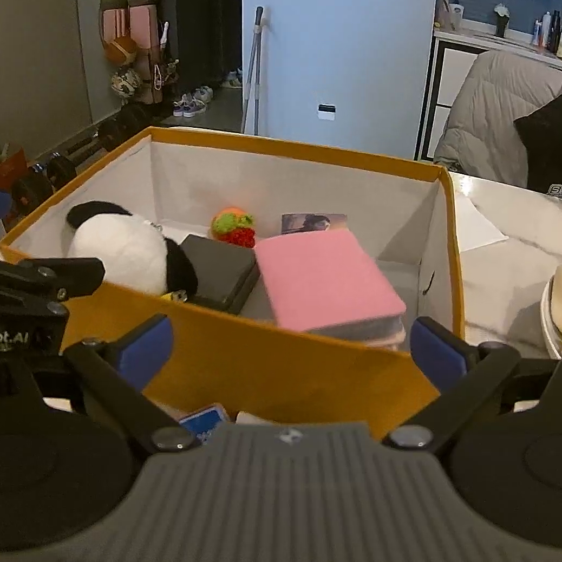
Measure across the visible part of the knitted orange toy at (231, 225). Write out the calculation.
Actual size ≈ 4.3 cm
Endpoints: (211, 220), (254, 231)
Size in pixels = √((254 - 211)² + (231 - 220)²) = 44 px
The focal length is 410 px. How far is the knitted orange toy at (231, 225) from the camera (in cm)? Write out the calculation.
Depth = focal length · actual size / size in pixels = 410 · 4.3 / 44 = 40.1 cm
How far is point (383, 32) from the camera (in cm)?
164.0
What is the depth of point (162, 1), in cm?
241.7
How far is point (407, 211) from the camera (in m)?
0.36
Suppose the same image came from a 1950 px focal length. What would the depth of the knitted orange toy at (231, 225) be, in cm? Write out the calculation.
Depth = focal length · actual size / size in pixels = 1950 · 4.3 / 44 = 190.6 cm
